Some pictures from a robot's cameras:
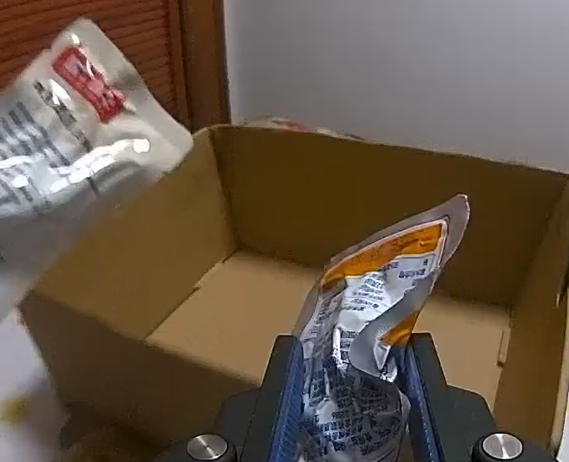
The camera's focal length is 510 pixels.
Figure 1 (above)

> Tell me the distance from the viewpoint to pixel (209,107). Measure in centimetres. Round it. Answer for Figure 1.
231cm
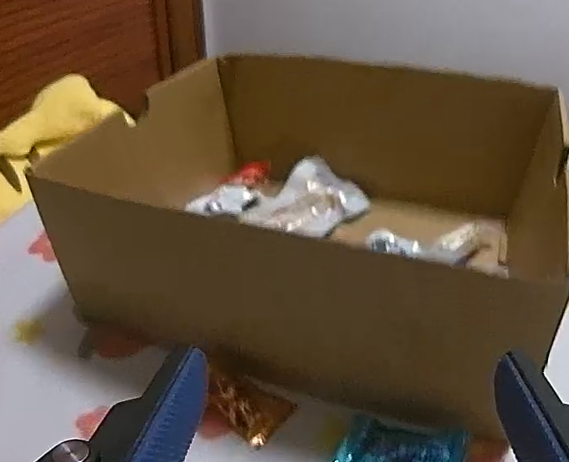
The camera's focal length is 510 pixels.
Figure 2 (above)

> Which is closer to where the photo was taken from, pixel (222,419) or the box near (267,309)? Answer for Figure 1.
Pixel (222,419)
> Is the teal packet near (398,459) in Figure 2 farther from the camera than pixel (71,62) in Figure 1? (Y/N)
Y
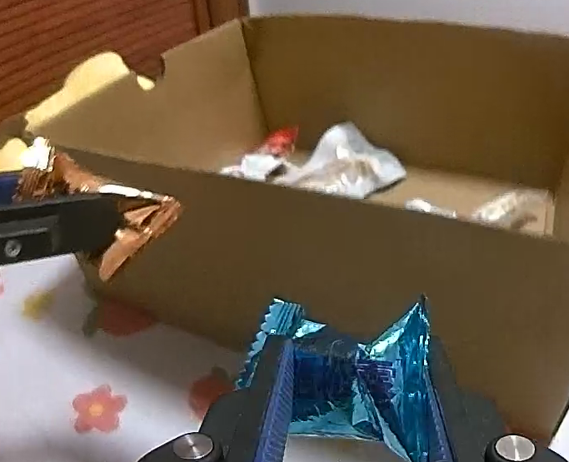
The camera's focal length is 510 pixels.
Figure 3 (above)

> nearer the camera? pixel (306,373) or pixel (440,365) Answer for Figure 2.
Pixel (440,365)
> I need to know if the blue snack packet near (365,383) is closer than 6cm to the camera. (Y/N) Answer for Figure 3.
N
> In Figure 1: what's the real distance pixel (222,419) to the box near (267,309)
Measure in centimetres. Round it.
33cm
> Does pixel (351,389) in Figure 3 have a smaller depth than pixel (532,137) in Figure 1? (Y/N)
Y
